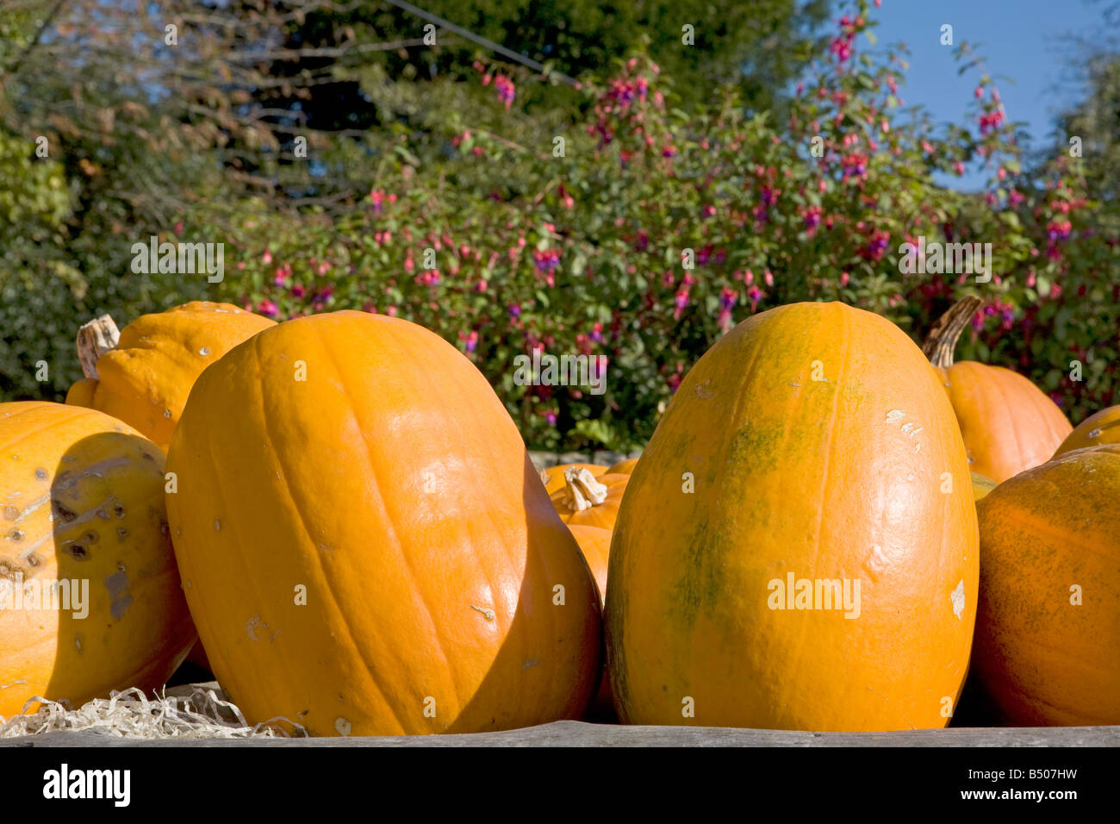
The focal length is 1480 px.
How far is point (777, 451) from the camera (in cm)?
92.2
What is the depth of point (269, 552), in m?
0.944
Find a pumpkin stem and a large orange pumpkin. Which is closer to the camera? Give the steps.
Pumpkin stem: at (948, 331), depth ~ 158.2 cm
Large orange pumpkin: at (376, 537), depth ~ 94.2 cm
Compare the depths: 94.2 < 158.2
Closer: large orange pumpkin
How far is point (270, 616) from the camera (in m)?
0.941
